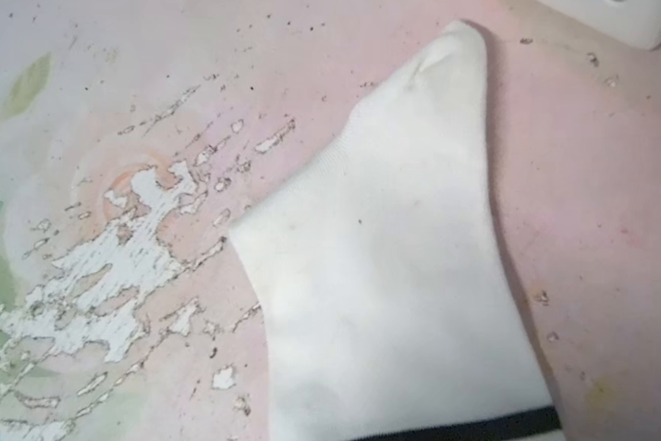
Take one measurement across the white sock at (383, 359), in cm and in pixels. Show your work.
Physical size: about 7.7 cm
Edge pixels: (270, 384), (523, 330)
Apparent size = sqrt((523 - 270)^2 + (384 - 330)^2) = 259 px
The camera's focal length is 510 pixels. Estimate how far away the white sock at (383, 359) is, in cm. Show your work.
Depth = focal length * physical size / apparent size = 510 * 7.7 / 259 = 15.2 cm
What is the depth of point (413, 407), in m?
0.15
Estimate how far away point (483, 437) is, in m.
0.14
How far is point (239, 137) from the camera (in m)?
0.18
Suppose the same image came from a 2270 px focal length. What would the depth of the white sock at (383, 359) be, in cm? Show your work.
Depth = focal length * physical size / apparent size = 2270 * 7.7 / 259 = 67.5 cm
